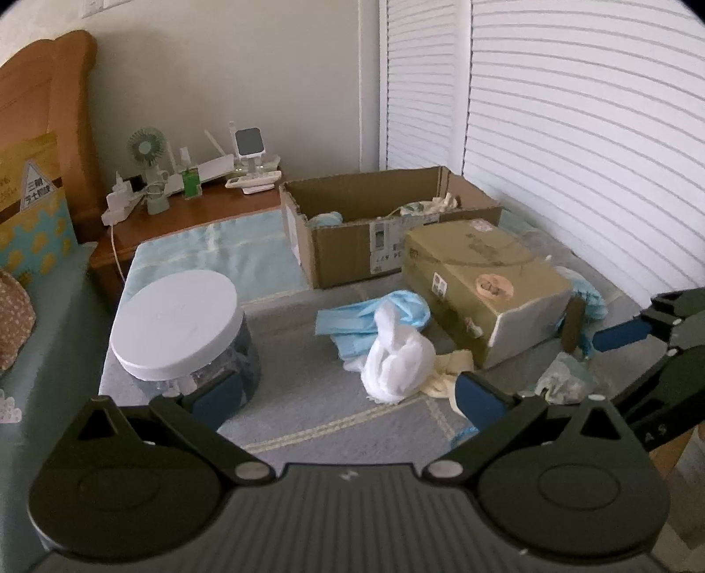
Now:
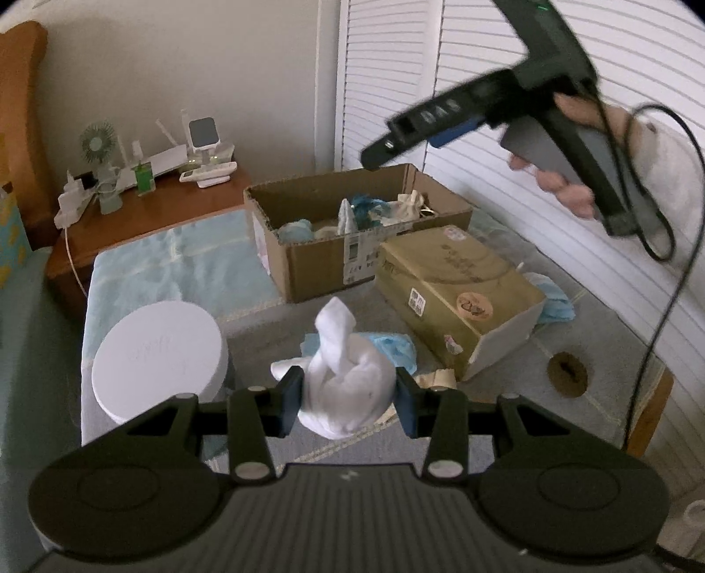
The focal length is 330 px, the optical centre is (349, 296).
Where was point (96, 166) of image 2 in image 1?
[144, 169]
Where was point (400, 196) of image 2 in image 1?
[434, 199]
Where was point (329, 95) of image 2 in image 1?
[372, 111]
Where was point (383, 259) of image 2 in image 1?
[408, 247]
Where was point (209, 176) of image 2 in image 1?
[254, 184]
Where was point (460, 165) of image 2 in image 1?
[496, 172]
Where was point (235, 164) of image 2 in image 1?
[279, 173]
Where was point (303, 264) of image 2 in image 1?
[328, 249]
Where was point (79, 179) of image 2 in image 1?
[128, 181]
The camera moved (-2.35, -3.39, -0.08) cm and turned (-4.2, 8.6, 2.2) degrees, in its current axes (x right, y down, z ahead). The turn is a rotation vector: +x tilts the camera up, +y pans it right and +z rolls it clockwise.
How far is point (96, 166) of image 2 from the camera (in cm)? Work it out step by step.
In image 1: (144, 169)
Lens distortion: too large to triangulate
Depth by eye: about 51.8 cm
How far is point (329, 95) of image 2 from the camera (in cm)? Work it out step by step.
In image 1: (372, 111)
Lens distortion: too large to triangulate
Depth by eye: about 87.3 cm
